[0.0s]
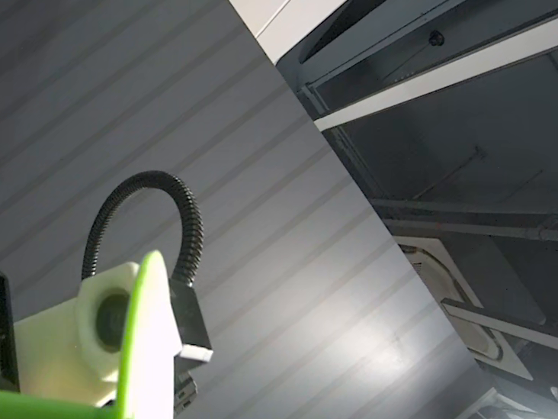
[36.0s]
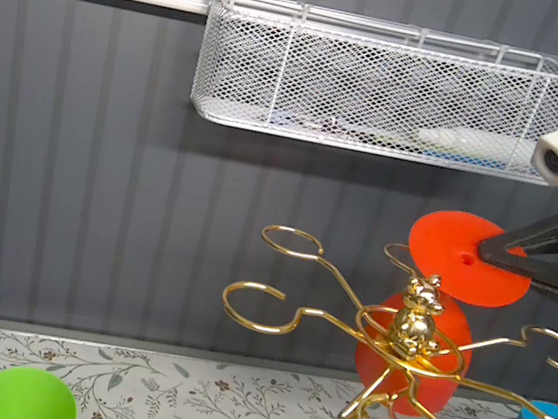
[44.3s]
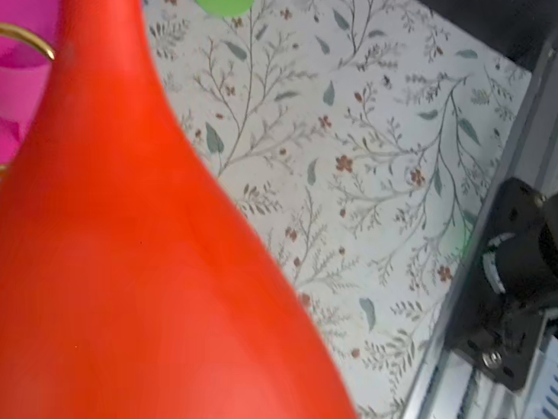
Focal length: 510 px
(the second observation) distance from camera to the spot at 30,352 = 63.6 cm
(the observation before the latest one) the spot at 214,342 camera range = 80.9 cm
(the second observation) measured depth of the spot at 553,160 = 49.2 cm
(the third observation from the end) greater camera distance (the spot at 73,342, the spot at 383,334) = the spot at 383,334
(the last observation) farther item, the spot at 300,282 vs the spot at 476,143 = the spot at 476,143
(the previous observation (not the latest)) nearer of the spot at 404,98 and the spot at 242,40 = the spot at 242,40
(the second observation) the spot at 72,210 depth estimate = 65.6 cm
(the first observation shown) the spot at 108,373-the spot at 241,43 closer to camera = the spot at 108,373
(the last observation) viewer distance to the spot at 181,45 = 53.7 cm
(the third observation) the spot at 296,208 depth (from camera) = 52.5 cm
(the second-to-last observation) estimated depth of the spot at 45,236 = 66.0 cm
